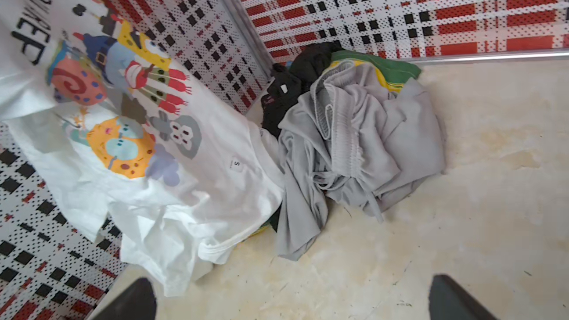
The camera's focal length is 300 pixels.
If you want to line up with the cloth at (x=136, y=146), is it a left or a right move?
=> left
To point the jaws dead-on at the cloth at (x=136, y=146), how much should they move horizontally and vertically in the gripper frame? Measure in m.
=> left by 0.158 m and down by 0.064 m
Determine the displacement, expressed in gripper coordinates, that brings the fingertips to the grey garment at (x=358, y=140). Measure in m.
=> right by 0.094 m, down by 0.112 m and forward by 0.297 m
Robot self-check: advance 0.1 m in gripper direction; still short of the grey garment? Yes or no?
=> yes
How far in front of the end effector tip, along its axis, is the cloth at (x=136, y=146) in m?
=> about 0.201 m
